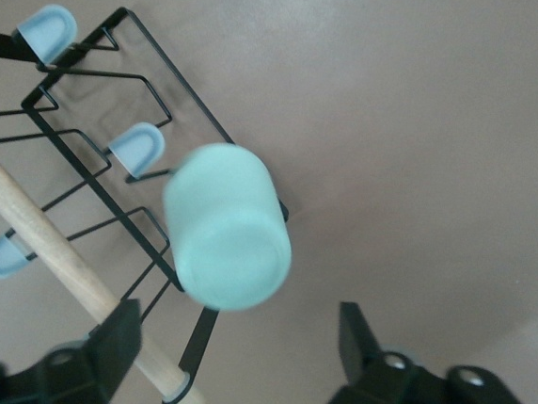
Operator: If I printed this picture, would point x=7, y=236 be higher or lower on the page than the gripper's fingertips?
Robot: Higher
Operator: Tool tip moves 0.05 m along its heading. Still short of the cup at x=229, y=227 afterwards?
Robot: No
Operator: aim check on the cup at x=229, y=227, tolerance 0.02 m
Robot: No
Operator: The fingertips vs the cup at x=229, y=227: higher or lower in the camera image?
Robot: Lower
